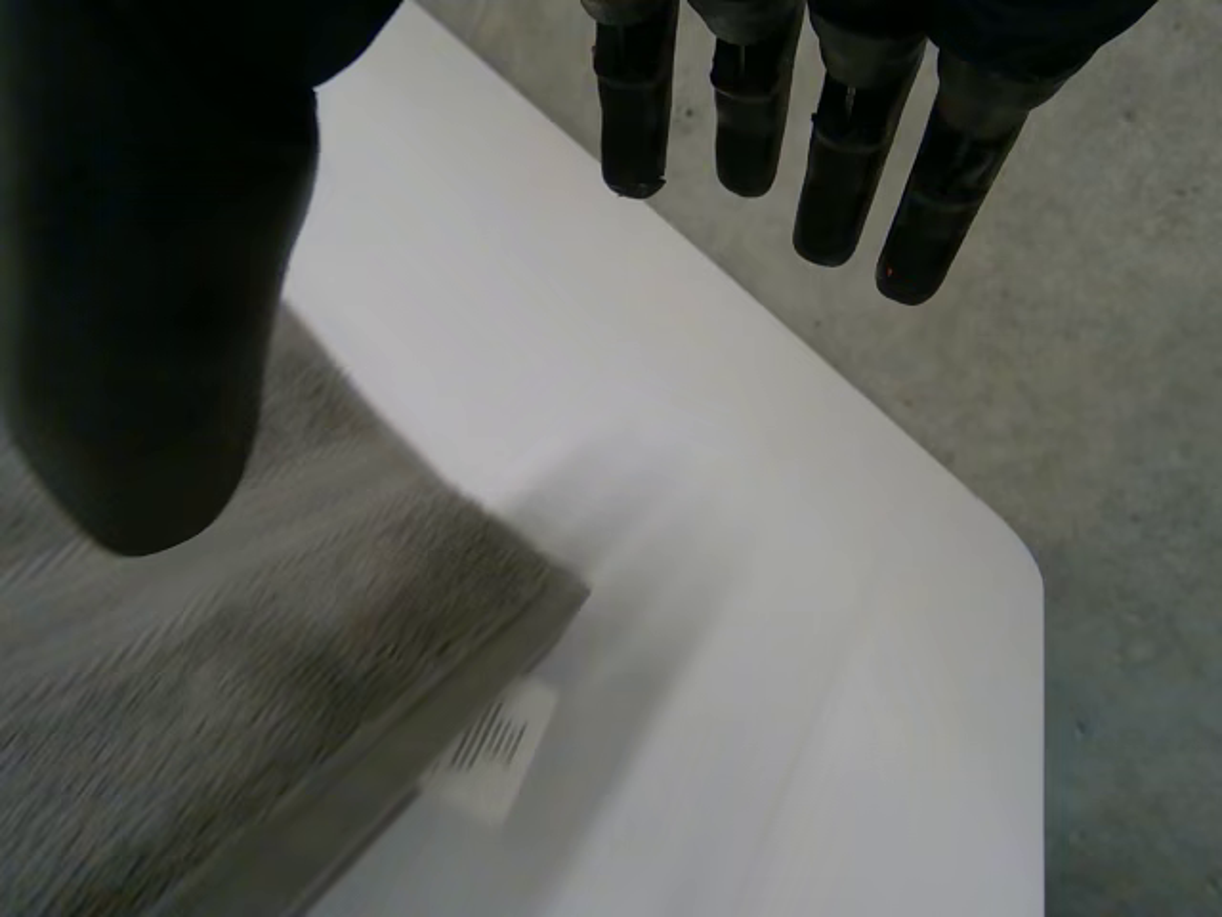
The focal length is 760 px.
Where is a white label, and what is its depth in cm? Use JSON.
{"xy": [478, 774], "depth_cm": 22.5}
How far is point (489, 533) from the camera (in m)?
0.286
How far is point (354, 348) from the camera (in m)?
0.315
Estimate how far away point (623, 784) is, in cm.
25.0
